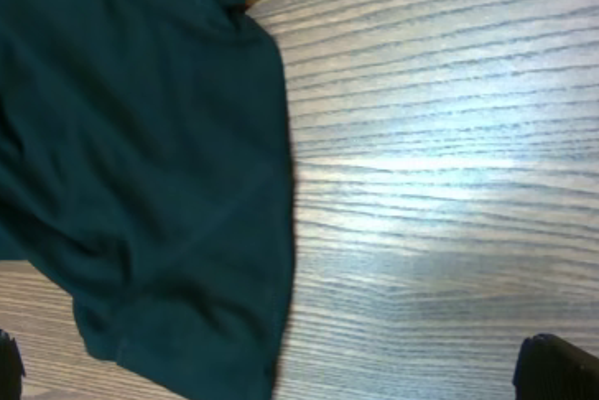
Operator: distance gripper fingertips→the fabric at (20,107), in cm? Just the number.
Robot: 35.1
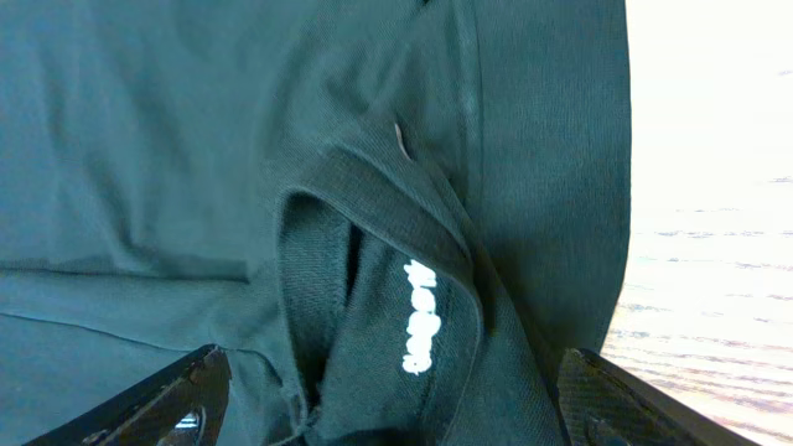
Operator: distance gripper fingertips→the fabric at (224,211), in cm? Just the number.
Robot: 15.6
